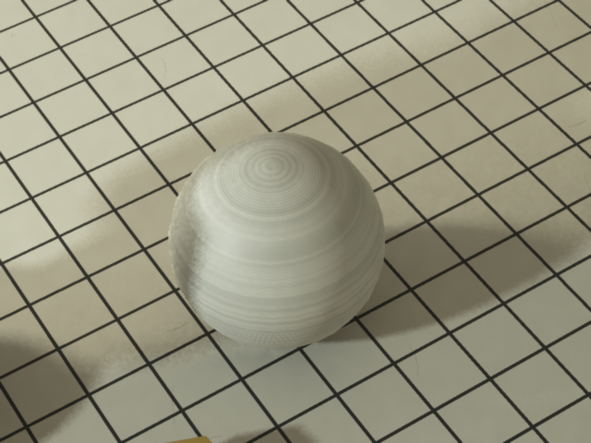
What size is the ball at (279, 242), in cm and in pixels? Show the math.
Physical span ~ 6.5 cm
Opposite edges: (200, 164), (353, 316)
Span in pixels = sqrt((353 - 200)**2 + (316 - 164)**2) = 216 px
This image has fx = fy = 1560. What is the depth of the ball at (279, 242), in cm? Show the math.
Depth = focal length * physical span / span in pixels = 1560 * 6.5 / 216 = 46.9 cm
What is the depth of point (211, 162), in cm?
46.7
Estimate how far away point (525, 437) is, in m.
0.469
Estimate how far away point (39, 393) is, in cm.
48.7
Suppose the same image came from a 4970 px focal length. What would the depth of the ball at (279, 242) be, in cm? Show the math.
Depth = focal length * physical span / span in pixels = 4970 * 6.5 / 216 = 149.6 cm
